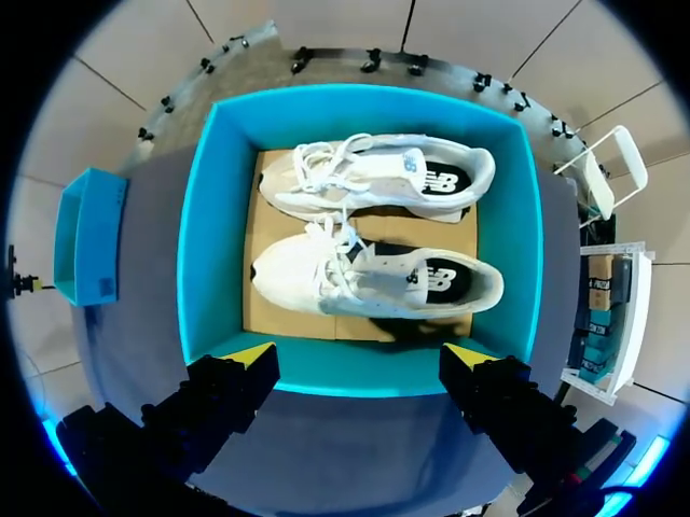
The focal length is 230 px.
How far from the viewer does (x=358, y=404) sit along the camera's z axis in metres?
0.316

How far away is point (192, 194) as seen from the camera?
0.175 m

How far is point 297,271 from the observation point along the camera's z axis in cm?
23.8

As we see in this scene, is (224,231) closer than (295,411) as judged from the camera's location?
Yes

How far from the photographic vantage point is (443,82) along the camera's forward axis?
3.713ft

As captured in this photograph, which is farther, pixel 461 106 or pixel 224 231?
pixel 224 231

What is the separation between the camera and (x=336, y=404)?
0.315m

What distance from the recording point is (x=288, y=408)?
12.31 inches

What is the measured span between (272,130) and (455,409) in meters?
0.534

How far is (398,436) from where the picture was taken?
317 millimetres

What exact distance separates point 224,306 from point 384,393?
0.728ft

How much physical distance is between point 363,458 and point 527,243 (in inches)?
17.50

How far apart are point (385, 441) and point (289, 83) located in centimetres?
181.0

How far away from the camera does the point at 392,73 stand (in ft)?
3.695

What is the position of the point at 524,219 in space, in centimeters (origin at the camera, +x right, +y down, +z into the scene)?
(18.7, -5.2, 20.6)

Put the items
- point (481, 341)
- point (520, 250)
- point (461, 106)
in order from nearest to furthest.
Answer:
point (461, 106) < point (520, 250) < point (481, 341)

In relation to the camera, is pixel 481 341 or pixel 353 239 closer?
pixel 353 239

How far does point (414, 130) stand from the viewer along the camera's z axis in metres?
0.250

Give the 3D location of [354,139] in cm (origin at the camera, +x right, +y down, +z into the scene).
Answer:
(-0.6, -13.1, 21.1)

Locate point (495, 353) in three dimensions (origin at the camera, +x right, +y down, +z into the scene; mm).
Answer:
(175, 115, 241)

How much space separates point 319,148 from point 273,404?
1.280ft

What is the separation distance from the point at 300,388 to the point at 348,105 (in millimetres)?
292

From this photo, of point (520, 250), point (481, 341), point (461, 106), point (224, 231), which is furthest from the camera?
point (481, 341)
